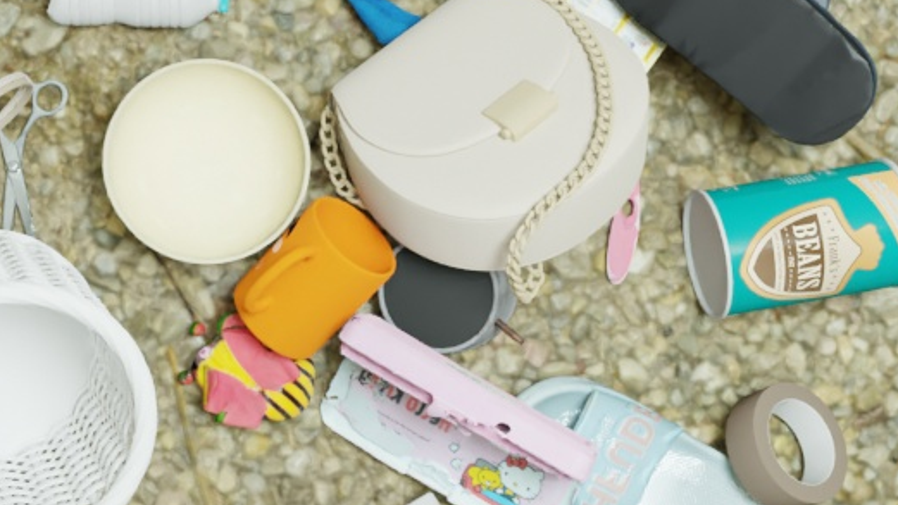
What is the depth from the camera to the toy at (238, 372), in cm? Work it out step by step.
Edge pixels: (192, 330), (309, 404)
Physical size parallel to the image plane: about 10.4 cm
Size in pixels = sqrt((309 - 192)^2 + (404 - 330)^2) = 138 px
Focal length: about 1580 px
Distance from the camera = focal length * physical size / size in pixels = 1580 * 10.4 / 138 = 119.1 cm
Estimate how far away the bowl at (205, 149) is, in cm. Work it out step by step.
Edge pixels: (101, 161), (310, 161)
Physical size parallel to the image plane: about 15.7 cm
Size in pixels = 310 - 101 = 209 px
Distance from the camera = focal length * physical size / size in pixels = 1580 * 15.7 / 209 = 118.7 cm
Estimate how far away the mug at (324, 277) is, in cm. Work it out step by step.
Edge pixels: (370, 218), (256, 339)
Physical size parallel to the image plane: about 12.0 cm
Size in pixels = sqrt((370 - 256)^2 + (339 - 218)^2) = 166 px
Distance from the camera = focal length * physical size / size in pixels = 1580 * 12.0 / 166 = 114.2 cm
